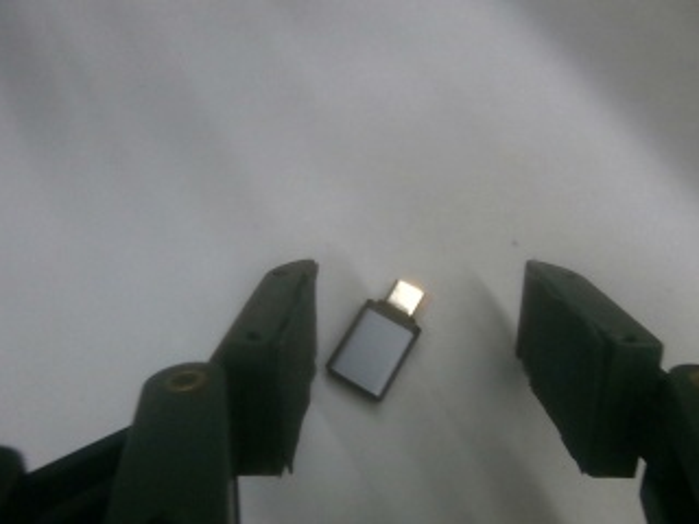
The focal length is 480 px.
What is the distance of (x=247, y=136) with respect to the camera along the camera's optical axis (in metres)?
0.132

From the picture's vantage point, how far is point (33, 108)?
0.448ft

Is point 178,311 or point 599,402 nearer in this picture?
point 599,402

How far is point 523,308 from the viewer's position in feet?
0.311

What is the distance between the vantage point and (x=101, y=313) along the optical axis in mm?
115

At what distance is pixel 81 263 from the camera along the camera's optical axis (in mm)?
119

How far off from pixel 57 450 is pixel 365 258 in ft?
0.260

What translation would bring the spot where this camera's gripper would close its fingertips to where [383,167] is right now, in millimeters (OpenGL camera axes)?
(-6, 32, -16)

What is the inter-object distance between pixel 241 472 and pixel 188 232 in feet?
0.228

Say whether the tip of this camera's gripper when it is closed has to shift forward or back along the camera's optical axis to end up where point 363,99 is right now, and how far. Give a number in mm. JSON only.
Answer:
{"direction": "forward", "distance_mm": 24}

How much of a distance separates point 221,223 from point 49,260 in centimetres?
4.2

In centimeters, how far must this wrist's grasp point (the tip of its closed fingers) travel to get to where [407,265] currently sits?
0.8

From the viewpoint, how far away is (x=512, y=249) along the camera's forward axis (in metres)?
0.118

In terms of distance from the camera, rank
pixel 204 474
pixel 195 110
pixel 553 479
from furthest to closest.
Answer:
1. pixel 195 110
2. pixel 553 479
3. pixel 204 474

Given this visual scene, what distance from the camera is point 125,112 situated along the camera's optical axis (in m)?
0.135

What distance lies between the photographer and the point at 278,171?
128 mm

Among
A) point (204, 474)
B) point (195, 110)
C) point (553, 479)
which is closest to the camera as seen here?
point (204, 474)

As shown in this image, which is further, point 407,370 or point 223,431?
point 407,370

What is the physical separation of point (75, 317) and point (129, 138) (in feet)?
0.165

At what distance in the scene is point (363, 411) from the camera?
0.105 m

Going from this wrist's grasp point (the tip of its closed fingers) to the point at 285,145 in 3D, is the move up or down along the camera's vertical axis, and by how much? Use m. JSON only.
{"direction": "up", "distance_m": 0.038}

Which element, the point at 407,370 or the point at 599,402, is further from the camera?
the point at 407,370

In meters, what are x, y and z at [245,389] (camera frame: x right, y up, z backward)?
(-0.014, -0.018, -0.066)

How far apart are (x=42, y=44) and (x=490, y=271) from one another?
0.145m

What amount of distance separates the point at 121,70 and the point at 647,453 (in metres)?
0.156

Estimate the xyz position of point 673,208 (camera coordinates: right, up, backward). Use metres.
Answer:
(0.087, 0.014, -0.121)

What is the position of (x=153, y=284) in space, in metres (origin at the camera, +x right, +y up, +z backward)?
(-0.047, -0.006, -0.117)
